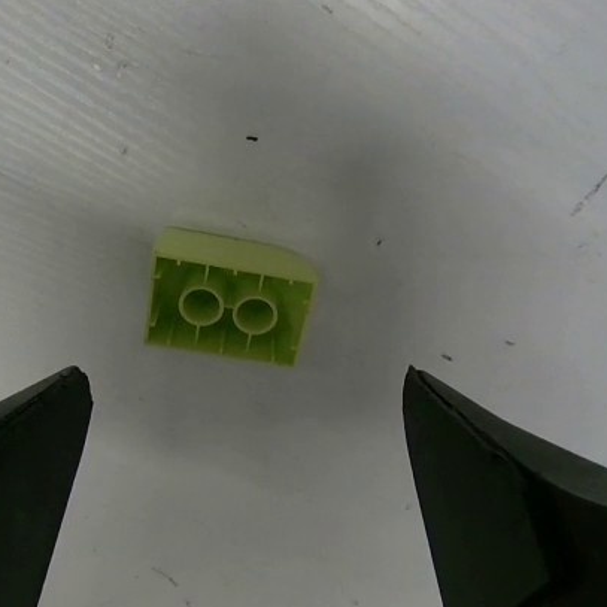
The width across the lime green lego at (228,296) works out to 5 centimeters.
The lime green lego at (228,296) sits 17 centimeters from the camera.
